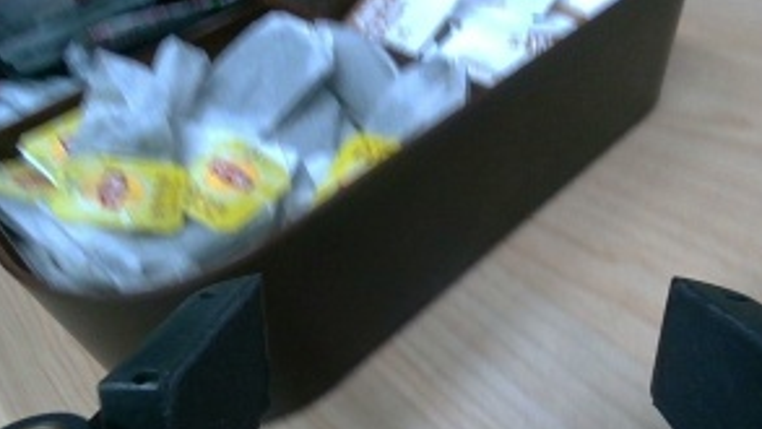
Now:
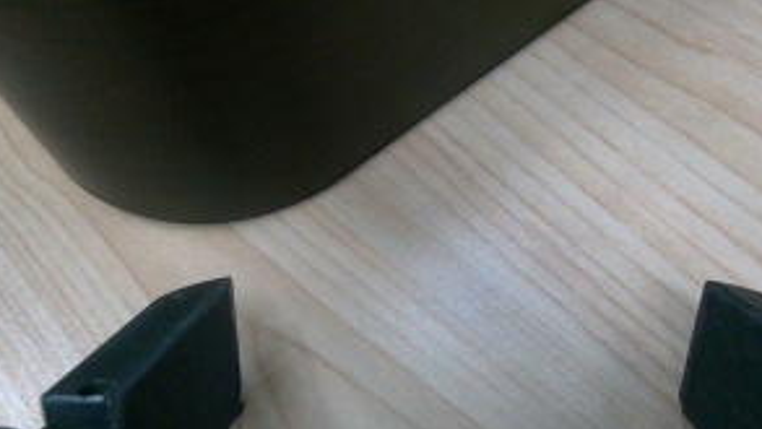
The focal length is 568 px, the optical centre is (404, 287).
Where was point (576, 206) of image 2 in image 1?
[511, 399]
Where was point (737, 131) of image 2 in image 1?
[638, 325]
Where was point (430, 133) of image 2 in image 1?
[399, 346]
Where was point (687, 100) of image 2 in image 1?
[599, 301]
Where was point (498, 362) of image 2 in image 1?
out of view
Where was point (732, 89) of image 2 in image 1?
[634, 289]
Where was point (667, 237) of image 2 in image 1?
[582, 420]
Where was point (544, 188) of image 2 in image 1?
[486, 385]
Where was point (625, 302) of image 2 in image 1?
out of view
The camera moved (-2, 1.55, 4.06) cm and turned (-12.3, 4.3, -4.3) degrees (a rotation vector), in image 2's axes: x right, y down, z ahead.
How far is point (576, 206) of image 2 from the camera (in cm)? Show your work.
In image 1: (511, 399)
Lens distortion: small
Without the rotation = (511, 399) rotated by (12.3, -4.3, 4.3) degrees = (462, 281)
Parallax in x = 462 − 576 = -114 px
Pixels from centre = 462 − 404 = 58 px
Depth = (focal length × move right − pixels from centre × move ahead) / parallax = (568 × (-2) − 58 × 4.06) / (-114) = (-1136 − 235.48) / (-114) = -1371.48 / (-114) = 12.0 cm
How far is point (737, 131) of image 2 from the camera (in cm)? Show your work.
In image 1: (638, 325)
Lens distortion: small
Without the rotation = (638, 325) rotated by (12.3, -4.3, 4.3) degrees = (592, 219)
Parallax in x = 592 − 737 = -145 px
Pixels from centre = 592 − 404 = 188 px
Depth = (focal length × move right − pixels from centre × move ahead) / parallax = (568 × (-2) − 188 × 4.06) / (-145) = (-1136 − 763.28) / (-145) = -1899.28 / (-145) = 13.1 cm
